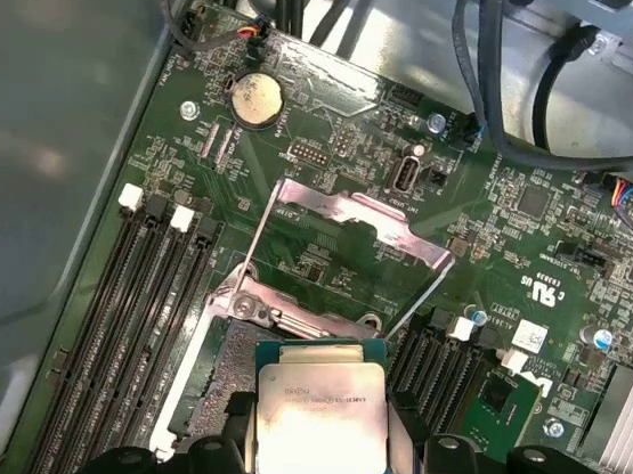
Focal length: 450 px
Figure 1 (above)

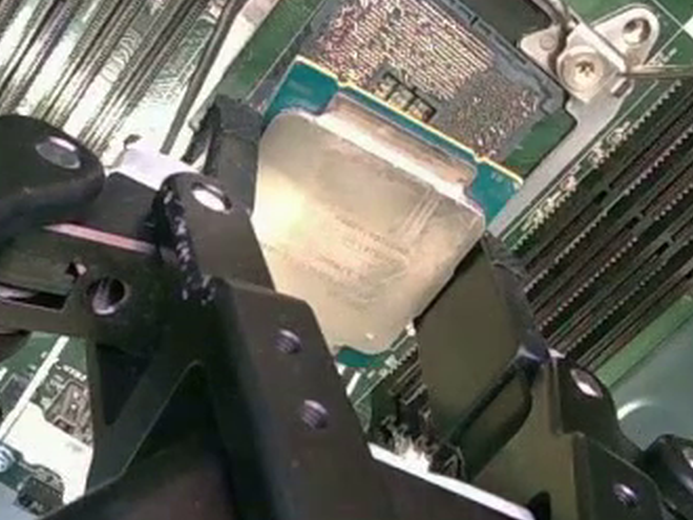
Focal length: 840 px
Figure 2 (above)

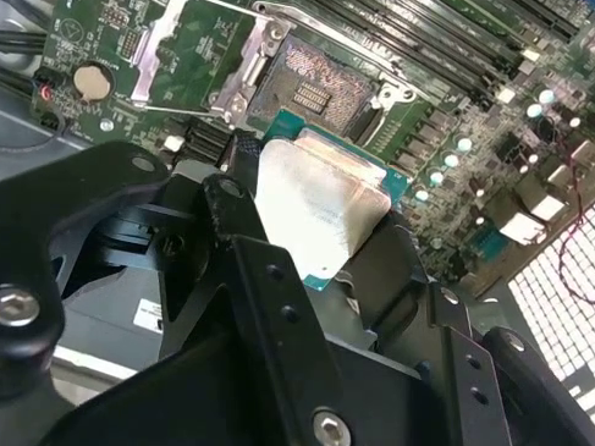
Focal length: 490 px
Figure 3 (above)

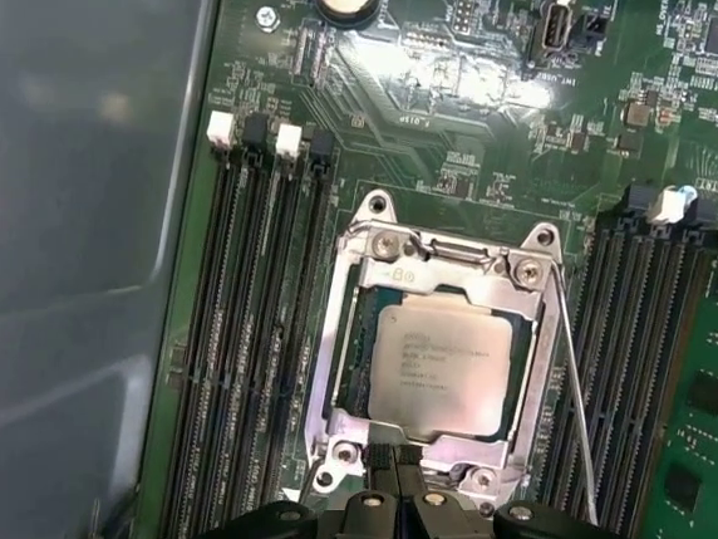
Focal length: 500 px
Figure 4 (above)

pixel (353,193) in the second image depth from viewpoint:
6 in
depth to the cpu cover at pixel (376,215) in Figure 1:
7 in
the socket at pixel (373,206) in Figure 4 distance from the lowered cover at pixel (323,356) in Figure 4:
2 in
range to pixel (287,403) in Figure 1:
6 in
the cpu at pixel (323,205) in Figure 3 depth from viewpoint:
6 in
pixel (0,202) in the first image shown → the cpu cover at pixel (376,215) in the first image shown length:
5 in
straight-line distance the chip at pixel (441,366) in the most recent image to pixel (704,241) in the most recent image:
4 in
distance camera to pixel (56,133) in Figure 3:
11 in
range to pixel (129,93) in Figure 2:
7 in
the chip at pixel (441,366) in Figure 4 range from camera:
6 in
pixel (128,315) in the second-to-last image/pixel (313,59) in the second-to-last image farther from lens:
pixel (313,59) in the second-to-last image
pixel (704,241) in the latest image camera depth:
6 in
